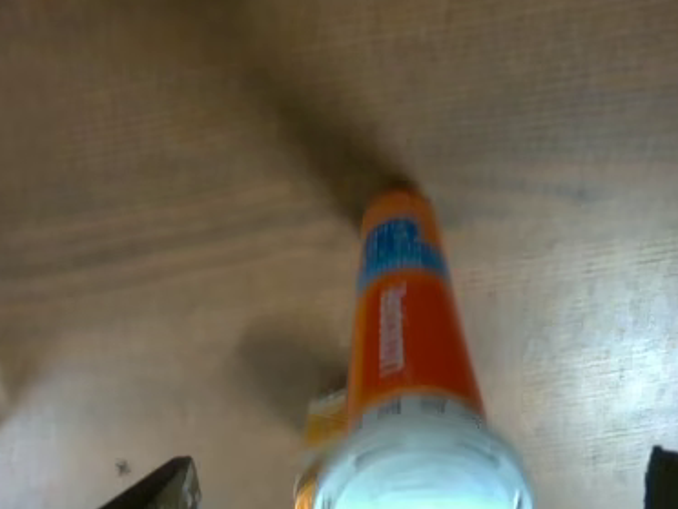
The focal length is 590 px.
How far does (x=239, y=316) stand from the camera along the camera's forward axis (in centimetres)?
23.3

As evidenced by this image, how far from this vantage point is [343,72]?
0.196 metres

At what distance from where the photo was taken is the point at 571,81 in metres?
0.191

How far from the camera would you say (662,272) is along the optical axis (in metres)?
0.213

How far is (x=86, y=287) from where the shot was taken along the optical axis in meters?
0.233

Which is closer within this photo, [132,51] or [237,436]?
[132,51]

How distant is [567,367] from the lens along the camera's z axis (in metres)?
0.231

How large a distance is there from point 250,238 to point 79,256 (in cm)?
6.4

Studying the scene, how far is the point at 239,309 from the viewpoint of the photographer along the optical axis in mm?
231

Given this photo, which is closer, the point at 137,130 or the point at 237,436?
the point at 137,130

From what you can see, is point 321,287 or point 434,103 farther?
point 321,287

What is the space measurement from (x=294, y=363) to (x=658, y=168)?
0.155 m

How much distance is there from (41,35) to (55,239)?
0.070 metres

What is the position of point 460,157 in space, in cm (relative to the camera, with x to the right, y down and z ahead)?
(4.2, -3.3, 20.3)

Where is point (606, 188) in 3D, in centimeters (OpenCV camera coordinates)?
(9.5, -2.4, 20.3)

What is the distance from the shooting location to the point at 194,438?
0.843ft

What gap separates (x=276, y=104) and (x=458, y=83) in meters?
0.061
